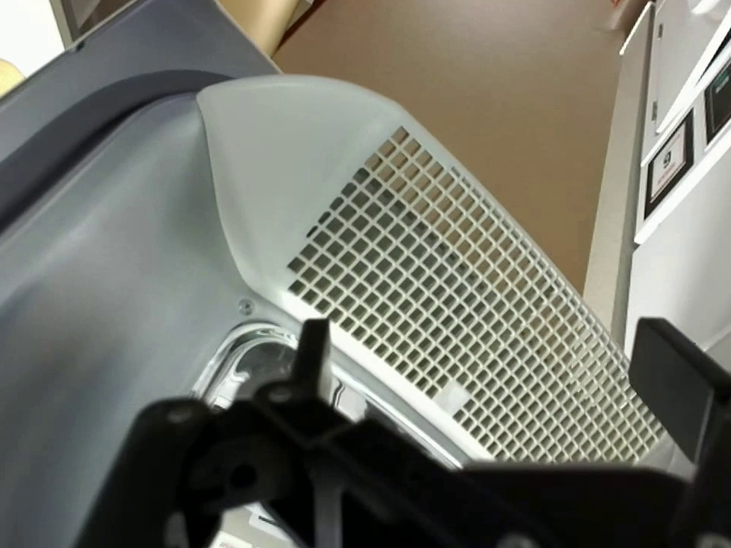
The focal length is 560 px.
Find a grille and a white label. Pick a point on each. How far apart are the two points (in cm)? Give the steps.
Grille: pixel (433, 280), depth ≈ 31.8 cm
White label: pixel (670, 160), depth ≈ 80.7 cm
Gap in the image plane ≈ 42.7 cm
Depth gap = 80.7 - 31.8 = 48.9 cm
Straight-line distance = √(gap in the image plane² + depth gap²) = √(42.7² + 48.9²) = 64.9 cm
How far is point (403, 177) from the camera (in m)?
0.284
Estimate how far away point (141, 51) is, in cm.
27.2
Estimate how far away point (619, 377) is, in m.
0.386
